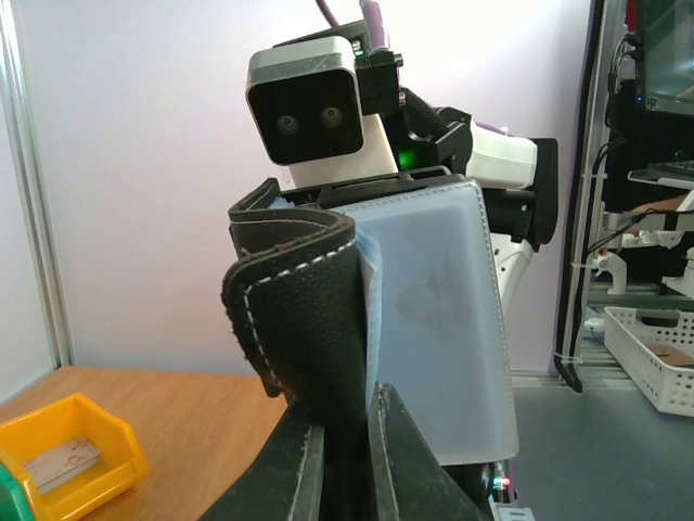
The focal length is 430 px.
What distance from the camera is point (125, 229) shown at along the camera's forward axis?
81.1 centimetres

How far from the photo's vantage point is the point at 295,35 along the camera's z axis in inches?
27.58

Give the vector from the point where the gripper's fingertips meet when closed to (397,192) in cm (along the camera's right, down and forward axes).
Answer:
(2.1, -6.0, 7.9)

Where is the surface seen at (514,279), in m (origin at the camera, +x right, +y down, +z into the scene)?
(0.200, 0.026, 0.496)

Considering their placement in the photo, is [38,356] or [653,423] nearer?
[653,423]

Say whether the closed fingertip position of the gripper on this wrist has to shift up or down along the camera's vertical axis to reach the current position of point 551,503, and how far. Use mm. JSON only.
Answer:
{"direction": "down", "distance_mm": 266}

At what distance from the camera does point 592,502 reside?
0.513 meters

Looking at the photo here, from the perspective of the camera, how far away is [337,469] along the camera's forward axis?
0.076m

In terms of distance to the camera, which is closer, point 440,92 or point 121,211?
point 440,92

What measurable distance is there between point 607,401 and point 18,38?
1203 millimetres

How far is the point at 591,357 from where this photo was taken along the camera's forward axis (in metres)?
0.855

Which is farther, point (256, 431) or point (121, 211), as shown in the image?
point (121, 211)

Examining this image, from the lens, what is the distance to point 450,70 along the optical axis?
694mm

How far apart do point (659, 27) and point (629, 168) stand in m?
0.198

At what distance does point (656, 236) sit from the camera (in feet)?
3.722

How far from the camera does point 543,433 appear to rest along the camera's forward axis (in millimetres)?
637

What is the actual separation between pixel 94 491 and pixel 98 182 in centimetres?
54.1

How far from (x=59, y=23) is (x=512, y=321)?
3.182ft

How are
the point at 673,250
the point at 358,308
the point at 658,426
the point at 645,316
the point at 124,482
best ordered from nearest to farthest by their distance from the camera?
the point at 358,308
the point at 124,482
the point at 658,426
the point at 645,316
the point at 673,250

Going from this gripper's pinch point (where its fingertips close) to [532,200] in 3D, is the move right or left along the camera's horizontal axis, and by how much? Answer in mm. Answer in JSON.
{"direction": "right", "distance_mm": 217}

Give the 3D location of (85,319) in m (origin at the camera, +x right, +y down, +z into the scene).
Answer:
(-0.532, 0.128, 0.866)

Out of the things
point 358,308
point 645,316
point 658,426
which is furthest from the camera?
point 645,316

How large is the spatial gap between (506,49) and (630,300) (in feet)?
2.637

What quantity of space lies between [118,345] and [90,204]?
291mm

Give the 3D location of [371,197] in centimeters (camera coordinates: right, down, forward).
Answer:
(1.1, -2.5, 17.5)

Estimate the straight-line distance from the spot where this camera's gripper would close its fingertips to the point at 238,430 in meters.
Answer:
0.630

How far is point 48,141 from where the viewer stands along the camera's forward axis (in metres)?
0.784
